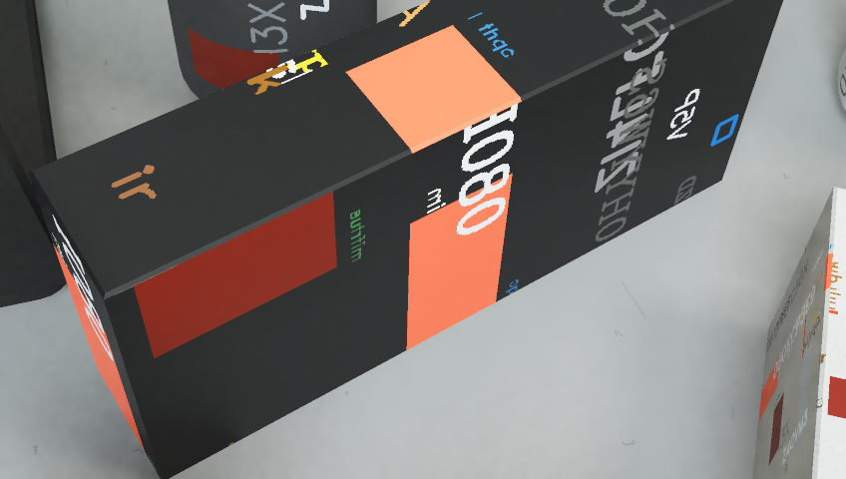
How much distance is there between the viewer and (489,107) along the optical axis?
0.904ft

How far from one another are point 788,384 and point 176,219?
14.6cm

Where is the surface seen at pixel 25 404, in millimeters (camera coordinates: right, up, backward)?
(-103, -43, -320)

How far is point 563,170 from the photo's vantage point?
31.1cm

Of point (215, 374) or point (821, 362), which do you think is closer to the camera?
point (821, 362)

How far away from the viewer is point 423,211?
0.287 meters

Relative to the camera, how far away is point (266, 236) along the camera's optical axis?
0.259 m

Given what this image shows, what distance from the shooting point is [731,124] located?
0.347m

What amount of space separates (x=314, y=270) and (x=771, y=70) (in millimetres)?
193

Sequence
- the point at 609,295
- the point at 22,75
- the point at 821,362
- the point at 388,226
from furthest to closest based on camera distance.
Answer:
the point at 22,75
the point at 609,295
the point at 388,226
the point at 821,362

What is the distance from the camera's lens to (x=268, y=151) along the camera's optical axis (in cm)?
26.6

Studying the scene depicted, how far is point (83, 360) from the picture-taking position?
1.078ft

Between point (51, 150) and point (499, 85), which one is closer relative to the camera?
point (499, 85)

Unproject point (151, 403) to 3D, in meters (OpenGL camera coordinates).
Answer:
(-0.061, -0.037, -0.279)

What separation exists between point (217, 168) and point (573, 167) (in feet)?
0.313

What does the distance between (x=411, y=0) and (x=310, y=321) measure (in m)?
0.159

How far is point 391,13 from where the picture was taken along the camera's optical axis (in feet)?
1.350

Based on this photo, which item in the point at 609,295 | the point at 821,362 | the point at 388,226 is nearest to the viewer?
the point at 821,362

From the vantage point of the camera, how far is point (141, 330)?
0.257 meters

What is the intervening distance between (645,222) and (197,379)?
0.476 ft

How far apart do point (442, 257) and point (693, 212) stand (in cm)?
9.4

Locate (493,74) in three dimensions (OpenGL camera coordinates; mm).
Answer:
(16, 37, -282)

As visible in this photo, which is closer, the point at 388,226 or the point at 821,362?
the point at 821,362
